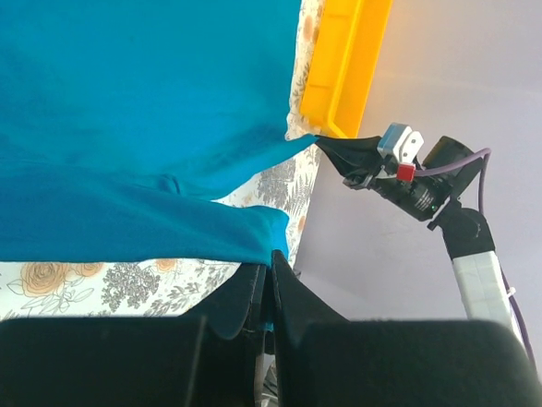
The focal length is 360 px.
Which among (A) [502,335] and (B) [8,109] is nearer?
(A) [502,335]

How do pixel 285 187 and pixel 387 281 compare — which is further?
pixel 387 281

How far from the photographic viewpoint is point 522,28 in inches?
28.74

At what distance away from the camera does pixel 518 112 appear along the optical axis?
2.402 feet

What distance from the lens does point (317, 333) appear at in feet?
0.103

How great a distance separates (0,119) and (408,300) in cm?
80.6

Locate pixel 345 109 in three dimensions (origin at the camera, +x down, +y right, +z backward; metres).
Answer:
(-0.217, 0.172, -0.839)

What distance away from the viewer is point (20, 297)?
0.860 ft

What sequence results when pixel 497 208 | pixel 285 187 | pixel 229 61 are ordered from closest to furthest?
pixel 229 61, pixel 285 187, pixel 497 208

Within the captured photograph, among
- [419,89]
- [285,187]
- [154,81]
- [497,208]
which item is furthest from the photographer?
[419,89]

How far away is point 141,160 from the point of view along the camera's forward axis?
33.5cm

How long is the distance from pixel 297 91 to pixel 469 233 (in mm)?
352

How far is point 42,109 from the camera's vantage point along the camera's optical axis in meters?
0.243

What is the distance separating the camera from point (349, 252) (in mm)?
861

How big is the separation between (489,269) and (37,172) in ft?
1.732

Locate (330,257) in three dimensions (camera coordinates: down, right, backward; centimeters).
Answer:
(13.2, 14.3, -87.9)

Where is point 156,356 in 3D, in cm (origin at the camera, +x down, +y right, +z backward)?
(1.3, -1.0, -3.0)

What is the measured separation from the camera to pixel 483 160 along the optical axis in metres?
0.494

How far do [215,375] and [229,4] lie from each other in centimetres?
42.6

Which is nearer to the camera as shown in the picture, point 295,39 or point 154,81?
point 154,81

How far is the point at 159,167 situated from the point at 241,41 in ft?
0.624

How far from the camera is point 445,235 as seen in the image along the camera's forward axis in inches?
20.11

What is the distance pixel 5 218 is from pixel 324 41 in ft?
1.867
